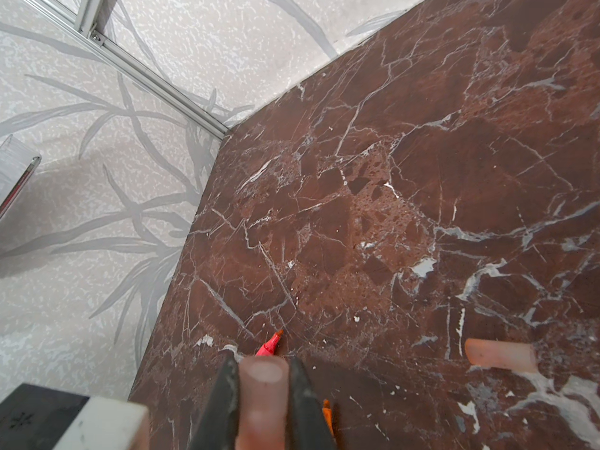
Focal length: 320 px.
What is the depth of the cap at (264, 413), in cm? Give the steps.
True span ≈ 1.1 cm
Endpoints: (239, 412), (287, 414)
Span in pixels = √((287 - 239)² + (414 - 412)²) = 48 px
Depth = focal length × true span / span in pixels = 320 × 1.1 / 48 = 7.3 cm
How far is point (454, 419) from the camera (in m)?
0.219
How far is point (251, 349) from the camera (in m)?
0.404
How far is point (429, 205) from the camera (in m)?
0.304
